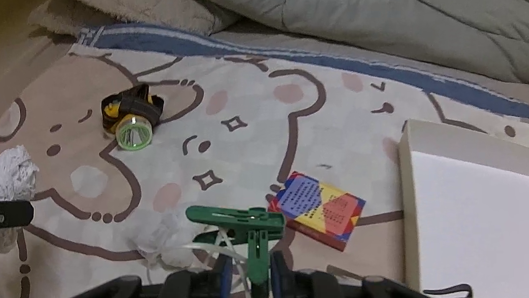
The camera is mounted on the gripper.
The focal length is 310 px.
(1) If x were measured leftward from the right edge, which of the white crumpled wad seen at (164, 238) and the image centre would have the higher x, the centre or the object?
Solution: The object.
(2) Using pixel coordinates with the origin at the top-left corner, does the headlamp seen at (132, 123) have a larger x value than the green clip seen at (243, 221)?
Solution: No.
(3) A shout from the camera bounces off each object. Which of the green clip seen at (243, 221) or the headlamp seen at (132, 123) sends its echo back slower?
Solution: The headlamp.
(4) If the white tray seen at (408, 183) were shoved to the right across the picture, would it head toward the edge or the middle?
Solution: The edge.
(5) Suppose someone insists the headlamp seen at (132, 123) is not farther from the camera than the green clip seen at (243, 221). Are they right or wrong?
Solution: Wrong.
